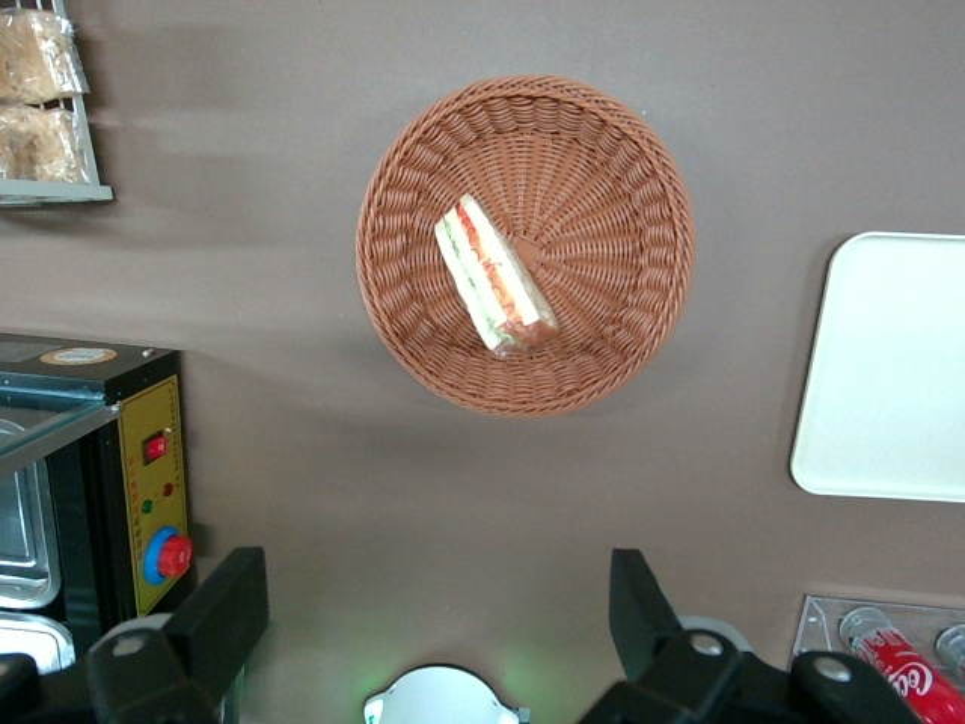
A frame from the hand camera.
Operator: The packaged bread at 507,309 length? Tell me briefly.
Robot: close to 14.0 cm
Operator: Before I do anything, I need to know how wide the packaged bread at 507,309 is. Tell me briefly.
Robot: Roughly 5.5 cm.
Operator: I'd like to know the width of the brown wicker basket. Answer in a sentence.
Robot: I'd say 28.9 cm.
